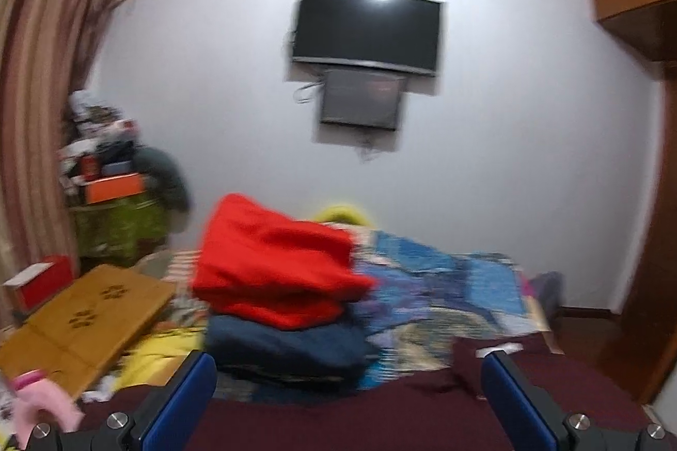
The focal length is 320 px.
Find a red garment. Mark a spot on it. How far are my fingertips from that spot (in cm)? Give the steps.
Where the fingertips would meet: pixel (346, 348), depth ~ 13.1 cm
Red garment: pixel (273, 269), depth ~ 41.6 cm
Forward = object depth - fingertip depth = 41.6 - 13.1 = 28.5 cm
Right of the fingertips ~ -9.7 cm
Down from the fingertips ~ -2.9 cm
Distance = sqrt(forward**2 + right**2 + down**2) = sqrt(28.5**2 + (-9.7)**2 + (-2.9)**2) = 30.2 cm
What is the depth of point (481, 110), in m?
1.399
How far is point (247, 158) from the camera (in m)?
1.524
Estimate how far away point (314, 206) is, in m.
1.620
